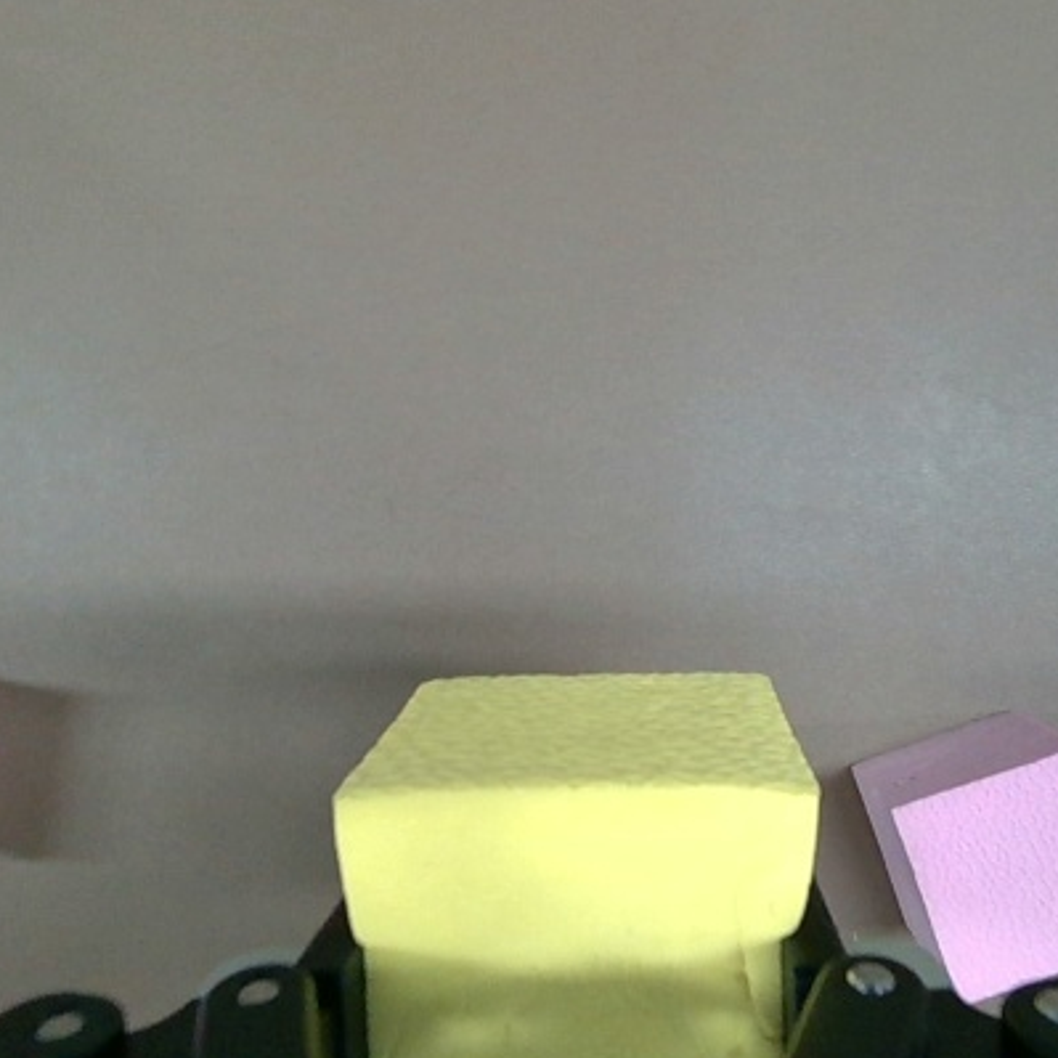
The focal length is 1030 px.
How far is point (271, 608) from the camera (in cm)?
36.5
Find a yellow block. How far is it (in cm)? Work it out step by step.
Pixel: (579, 852)
Endpoints: (348, 905), (802, 905)
Apparent size = 802 − 348 = 454 px
Physical size ≈ 5.5 cm
Distance = focal length × physical size ÷ apparent size = 1030 × 5.5 ÷ 454 = 12.5 cm
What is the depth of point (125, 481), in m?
0.368
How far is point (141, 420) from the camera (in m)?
0.369
